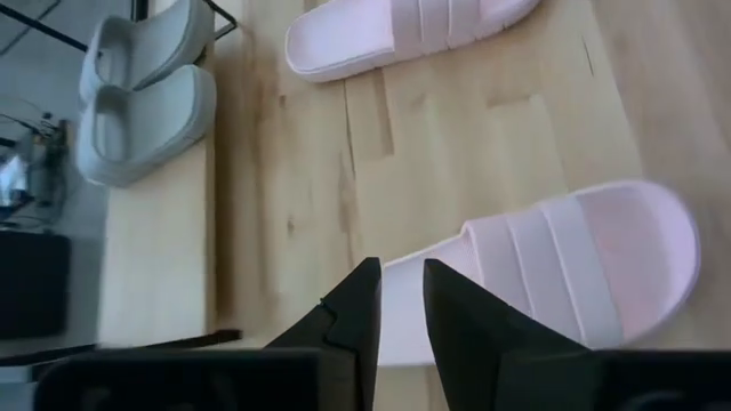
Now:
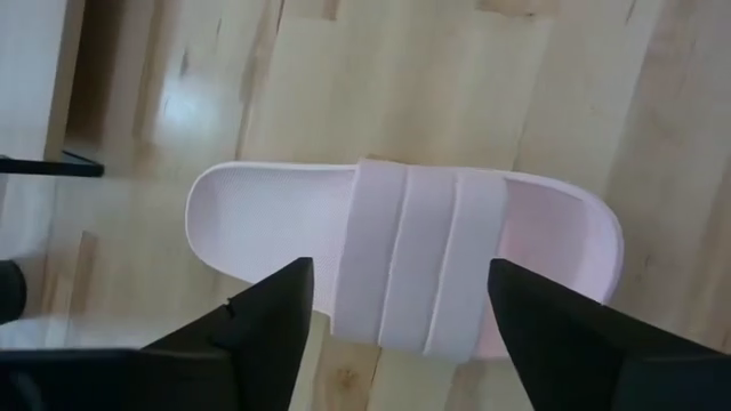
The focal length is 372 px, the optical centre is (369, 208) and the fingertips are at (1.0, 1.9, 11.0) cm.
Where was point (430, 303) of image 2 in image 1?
[569, 304]
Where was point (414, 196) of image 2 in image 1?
[519, 233]
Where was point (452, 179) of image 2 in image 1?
[540, 211]
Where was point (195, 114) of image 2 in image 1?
[309, 255]
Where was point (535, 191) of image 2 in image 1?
[597, 197]
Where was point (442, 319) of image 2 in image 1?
[585, 313]
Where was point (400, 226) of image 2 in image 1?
[520, 256]
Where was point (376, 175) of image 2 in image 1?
[485, 228]
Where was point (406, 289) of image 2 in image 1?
[545, 300]
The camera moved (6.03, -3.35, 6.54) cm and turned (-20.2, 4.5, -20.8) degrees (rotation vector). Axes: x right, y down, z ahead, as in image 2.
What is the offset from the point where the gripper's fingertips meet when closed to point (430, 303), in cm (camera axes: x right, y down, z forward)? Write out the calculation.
In image 1: (569, 304)
Lens distortion: small
Without the rotation = (569, 304) rotated by (20.2, -4.5, 20.8) degrees = (504, 226)
Disparity in y = 226 - 303 = -77 px
Pixels from centre = 226 - 208 = 18 px
Depth = (focal length · move down - pixels from centre · move ahead) / disparity = (372 · (-3.35) - 18 · 6.54) / (-77) = (-1246.2 - 117.72) / (-77) = -1363.92 / (-77) = 17.7 cm
Right of the camera = (x - centre x) · depth / focal length = (430 - 369) · 17.7 / 372 = 2.9 cm
Down from the camera = (y - centre y) · depth / focal length = (303 - 208) · 17.7 / 372 = 4.5 cm
Offset = (right, down, depth) - fingertips = (2.9, 4.5, 17.7) - (1.0, 1.9, 11.0) = (1.9, 2.6, 6.7) cm
Would closing now pinch that exact spot? no
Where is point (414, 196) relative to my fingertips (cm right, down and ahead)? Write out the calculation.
In image 1: (519, 233)
Lens distortion: small
Without the rotation = (519, 233) rotated by (20.2, -4.5, 20.8) degrees = (494, 150)
Disparity in x = 494 - 414 = 80 px
Pixels from centre = 494 - 369 = 125 px
Depth = (focal length · move right - pixels from centre · move ahead) / disparity = (372 · 6.03 - 125 · 6.54) / 80 = (2243.16 - 817.5) / 80 = 1425.66 / 80 = 17.8 cm
Right of the camera = (x - centre x) · depth / focal length = (414 - 369) · 17.8 / 372 = 2.2 cm
Down from the camera = (y - centre y) · depth / focal length = (196 - 208) · 17.8 / 372 = -0.6 cm
Offset = (right, down, depth) - fingertips = (2.2, -0.6, 17.8) - (1.0, 1.9, 11.0) = (1.2, -2.5, 6.8) cm
Would closing now pinch that exact spot? no
